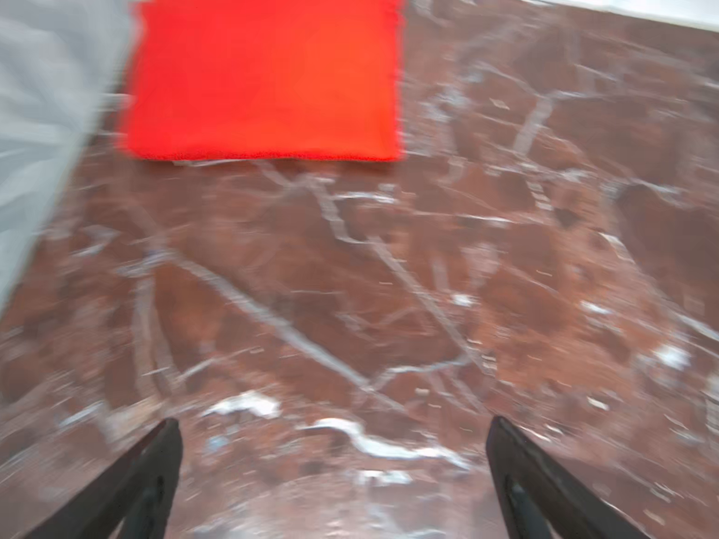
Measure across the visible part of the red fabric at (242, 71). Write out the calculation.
Real size ≈ 25.4 cm
Opposite edges: (134, 71), (397, 72)
Size in pixels = √((397 - 134)² + (72 - 71)²) = 263 px
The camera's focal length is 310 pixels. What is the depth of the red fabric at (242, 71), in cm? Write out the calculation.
Distance = focal length × real size / size in pixels = 310 × 25.4 / 263 = 29.9 cm
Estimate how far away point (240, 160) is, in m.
0.300
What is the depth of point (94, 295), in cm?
25.6
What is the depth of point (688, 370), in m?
0.252
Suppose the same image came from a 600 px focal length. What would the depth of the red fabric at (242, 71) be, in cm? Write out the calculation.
Distance = focal length × real size / size in pixels = 600 × 25.4 / 263 = 57.9 cm
